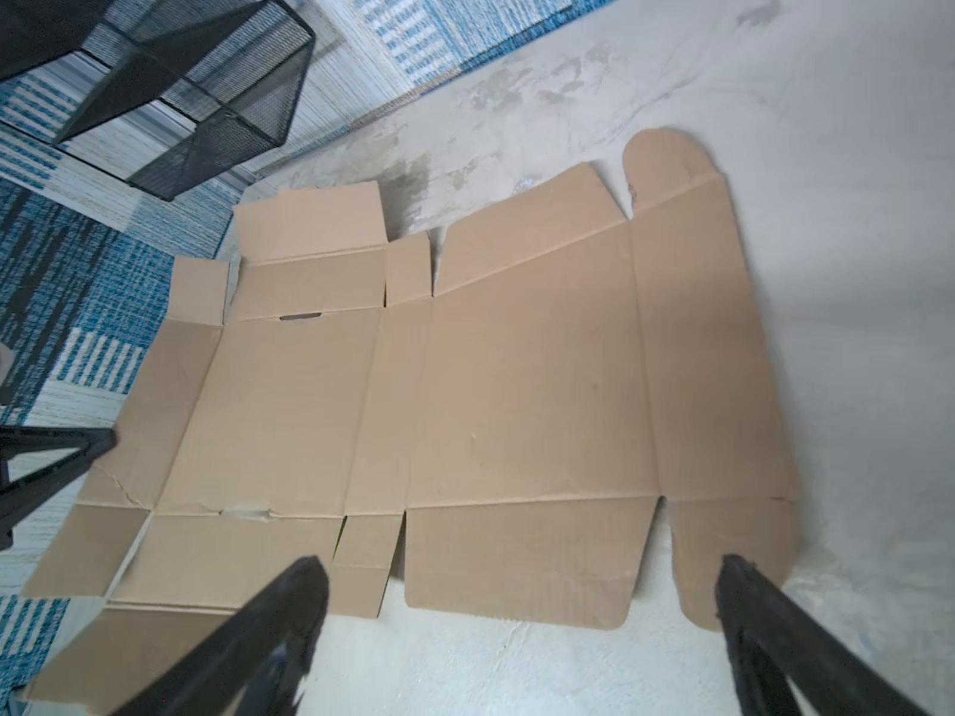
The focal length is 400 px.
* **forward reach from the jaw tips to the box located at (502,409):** 13.8 centimeters
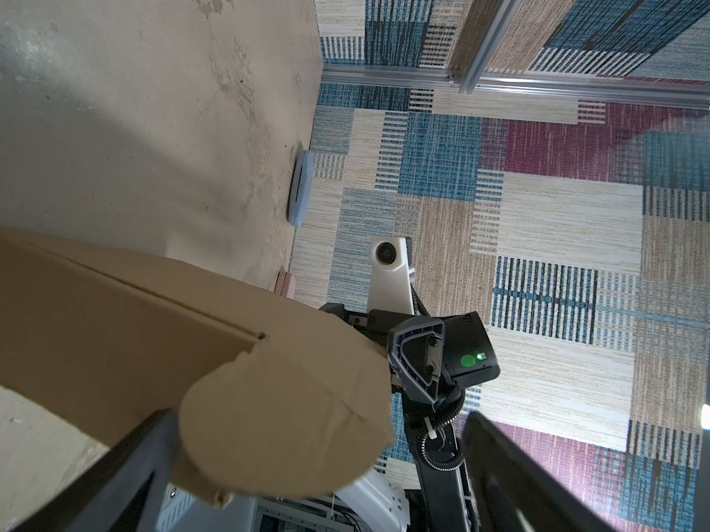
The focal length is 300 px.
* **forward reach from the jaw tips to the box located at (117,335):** 2.1 centimeters
